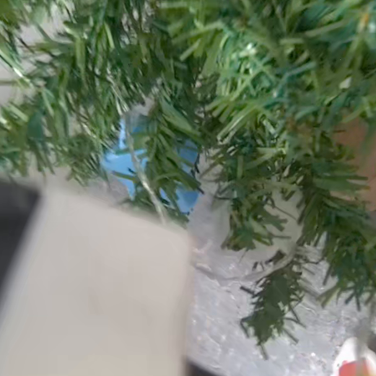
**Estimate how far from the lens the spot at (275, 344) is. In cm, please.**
approx. 34.7 cm

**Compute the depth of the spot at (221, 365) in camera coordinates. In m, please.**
approx. 0.382 m

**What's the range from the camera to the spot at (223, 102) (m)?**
approx. 0.156 m

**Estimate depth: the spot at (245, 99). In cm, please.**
approx. 15.1 cm

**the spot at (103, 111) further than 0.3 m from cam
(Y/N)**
N

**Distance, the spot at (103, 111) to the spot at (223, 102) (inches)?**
approx. 2.8 in

